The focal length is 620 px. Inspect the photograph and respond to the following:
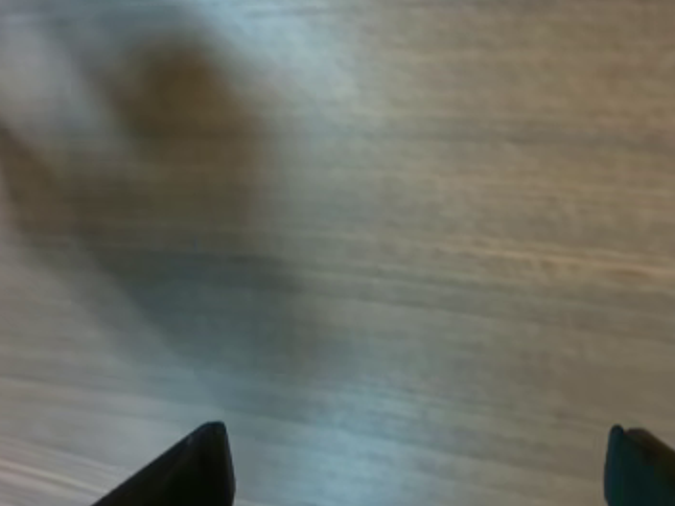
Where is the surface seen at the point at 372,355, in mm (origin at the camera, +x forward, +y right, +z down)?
(269, 16, 44)

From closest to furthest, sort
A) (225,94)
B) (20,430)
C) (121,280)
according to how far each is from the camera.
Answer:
(225,94) → (121,280) → (20,430)

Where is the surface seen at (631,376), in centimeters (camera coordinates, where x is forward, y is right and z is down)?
(22.4, 11.2, 4.7)

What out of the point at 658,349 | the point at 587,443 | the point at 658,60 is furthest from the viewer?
the point at 587,443

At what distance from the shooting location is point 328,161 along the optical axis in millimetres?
255

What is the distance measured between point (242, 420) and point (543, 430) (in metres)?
0.141

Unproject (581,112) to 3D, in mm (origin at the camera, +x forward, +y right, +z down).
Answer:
(209, 87, -50)

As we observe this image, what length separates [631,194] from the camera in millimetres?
209

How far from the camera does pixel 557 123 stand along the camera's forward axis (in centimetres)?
21.4

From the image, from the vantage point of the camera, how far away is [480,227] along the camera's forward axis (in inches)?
9.26

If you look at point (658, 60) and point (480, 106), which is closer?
point (658, 60)

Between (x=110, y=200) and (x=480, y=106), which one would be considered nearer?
(x=480, y=106)

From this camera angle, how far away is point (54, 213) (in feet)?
1.061

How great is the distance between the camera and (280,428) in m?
0.298

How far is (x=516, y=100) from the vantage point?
8.58 inches

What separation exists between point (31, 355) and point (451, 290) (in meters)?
0.233

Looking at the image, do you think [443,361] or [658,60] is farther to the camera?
[443,361]

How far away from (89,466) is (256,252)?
16.6 centimetres

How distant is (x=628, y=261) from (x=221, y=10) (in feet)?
0.621

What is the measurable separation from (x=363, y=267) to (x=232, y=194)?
2.60 inches

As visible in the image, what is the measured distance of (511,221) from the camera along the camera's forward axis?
230mm

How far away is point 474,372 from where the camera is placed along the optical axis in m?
0.251

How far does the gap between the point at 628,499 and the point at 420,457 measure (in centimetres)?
19.5
